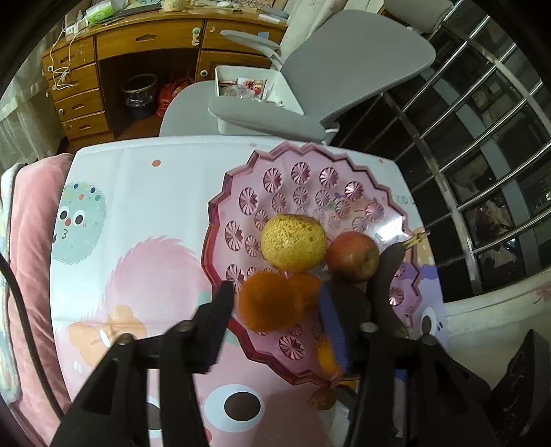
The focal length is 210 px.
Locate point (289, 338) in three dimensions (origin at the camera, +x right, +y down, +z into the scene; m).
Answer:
(0.014, 0.101, 0.187)

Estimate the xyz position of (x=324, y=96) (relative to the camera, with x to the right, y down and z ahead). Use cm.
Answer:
(12.9, -35.2, 45.2)

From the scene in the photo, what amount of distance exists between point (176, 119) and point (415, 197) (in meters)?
0.757

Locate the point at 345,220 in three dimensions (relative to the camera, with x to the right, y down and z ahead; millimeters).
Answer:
(102, -19, 293)

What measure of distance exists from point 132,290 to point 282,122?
336mm

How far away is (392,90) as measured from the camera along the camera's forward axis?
1.659ft

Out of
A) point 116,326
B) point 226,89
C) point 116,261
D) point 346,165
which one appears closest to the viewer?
point 116,326

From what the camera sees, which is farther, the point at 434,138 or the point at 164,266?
the point at 434,138

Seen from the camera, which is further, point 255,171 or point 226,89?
point 226,89

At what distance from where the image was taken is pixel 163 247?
217 millimetres

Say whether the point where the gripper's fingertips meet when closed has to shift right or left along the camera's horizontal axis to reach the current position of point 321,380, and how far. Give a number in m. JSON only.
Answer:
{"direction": "right", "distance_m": 0.041}

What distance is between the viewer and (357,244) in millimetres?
227

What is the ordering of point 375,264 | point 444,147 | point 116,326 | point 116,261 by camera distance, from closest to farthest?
point 116,326 → point 116,261 → point 375,264 → point 444,147

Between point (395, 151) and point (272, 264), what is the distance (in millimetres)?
597

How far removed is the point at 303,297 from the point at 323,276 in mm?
73

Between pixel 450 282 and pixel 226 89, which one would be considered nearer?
pixel 450 282

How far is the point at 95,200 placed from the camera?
202 millimetres

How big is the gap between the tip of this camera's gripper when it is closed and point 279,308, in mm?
45

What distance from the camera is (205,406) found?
164 millimetres

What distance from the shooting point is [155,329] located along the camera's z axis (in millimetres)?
182

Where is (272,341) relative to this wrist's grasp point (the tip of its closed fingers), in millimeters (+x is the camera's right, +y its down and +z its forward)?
(-1, 61, 41)

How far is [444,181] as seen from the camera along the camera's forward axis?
413mm

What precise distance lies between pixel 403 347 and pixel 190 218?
0.787ft

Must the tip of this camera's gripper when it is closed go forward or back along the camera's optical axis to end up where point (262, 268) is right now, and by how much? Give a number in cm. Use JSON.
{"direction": "forward", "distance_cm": 9.9}

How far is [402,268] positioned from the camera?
0.252 meters

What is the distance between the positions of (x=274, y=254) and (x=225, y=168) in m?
0.153

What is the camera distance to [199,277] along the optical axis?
21.9 cm
